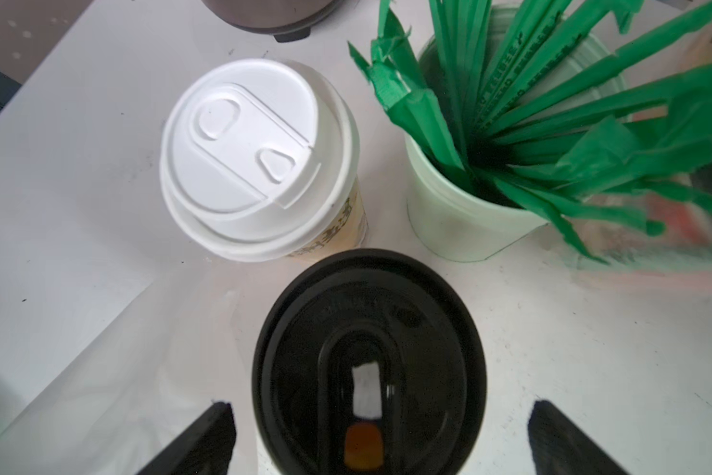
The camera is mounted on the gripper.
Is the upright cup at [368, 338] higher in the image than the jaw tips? yes
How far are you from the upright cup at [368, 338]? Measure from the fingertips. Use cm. 2.6 cm
